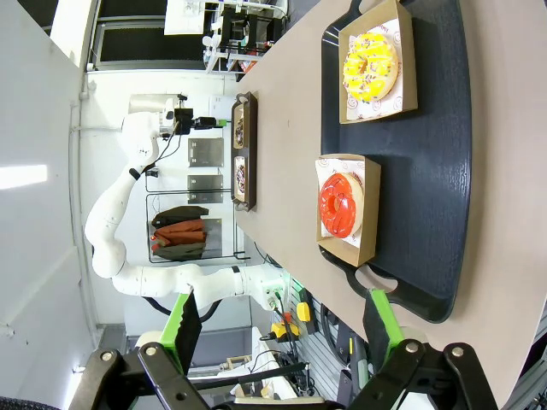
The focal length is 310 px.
**How far away from the viewer does the boxed red donut at pixel column 348, row 177 sit?**
16.4 in

**What's the span of the boxed red donut at pixel column 348, row 177 along its longest direction?**
6.0 in

**What's the length of the vector from the box at pixel column 363, row 21 to the yellow donut at pixel column 371, row 64?**
3.1 in

